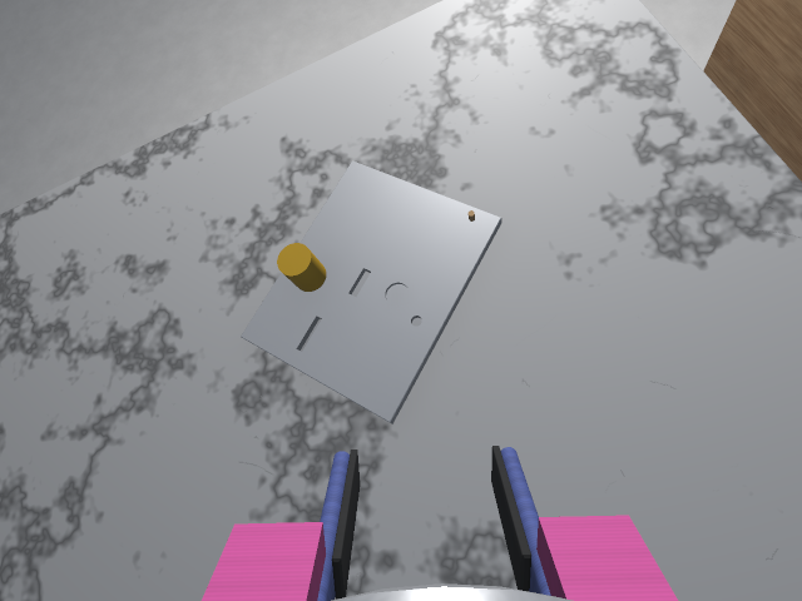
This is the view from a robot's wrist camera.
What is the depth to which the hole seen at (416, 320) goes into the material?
5 mm

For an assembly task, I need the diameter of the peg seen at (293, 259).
24 mm

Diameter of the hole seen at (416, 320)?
7 mm

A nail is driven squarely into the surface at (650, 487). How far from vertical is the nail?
0°

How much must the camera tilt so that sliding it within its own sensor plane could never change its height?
23°

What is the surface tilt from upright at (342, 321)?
90°

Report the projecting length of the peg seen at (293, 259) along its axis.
30 mm

